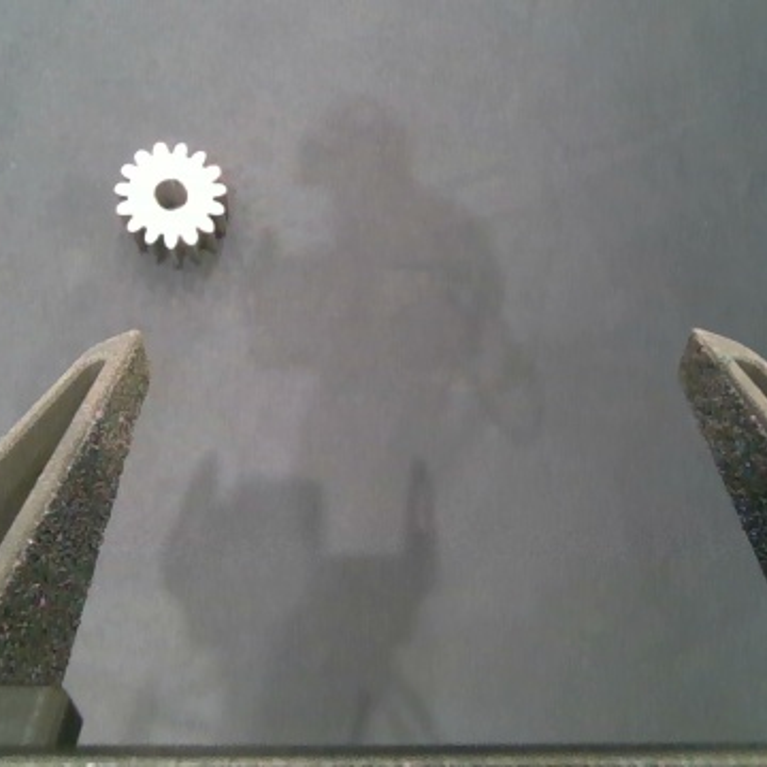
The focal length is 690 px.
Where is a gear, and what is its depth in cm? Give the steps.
Position in the image: (173, 205)
Edge pixels: (120, 203), (226, 203)
Size in the image = 226 − 120 = 106 px
True size ≈ 4.9 cm
Distance = focal length × true size ÷ size in the image = 690 × 4.9 ÷ 106 = 31.9 cm
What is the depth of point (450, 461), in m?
0.355
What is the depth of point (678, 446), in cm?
37.3
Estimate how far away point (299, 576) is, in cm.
33.9
